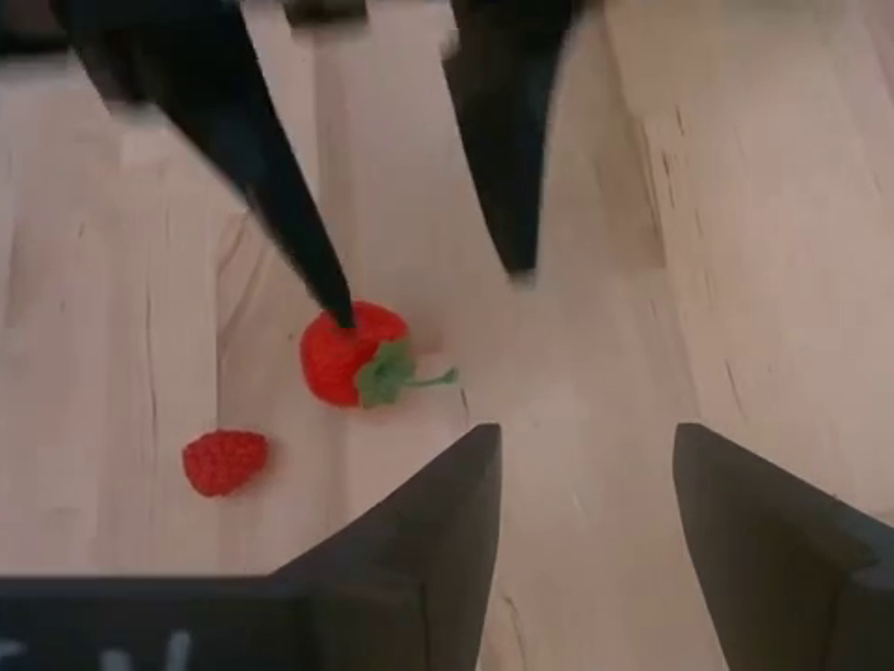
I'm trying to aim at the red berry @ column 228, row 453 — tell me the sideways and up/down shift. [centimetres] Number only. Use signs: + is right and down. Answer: -12.0, 5.7
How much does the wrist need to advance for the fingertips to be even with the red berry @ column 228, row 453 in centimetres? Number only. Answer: 8.9
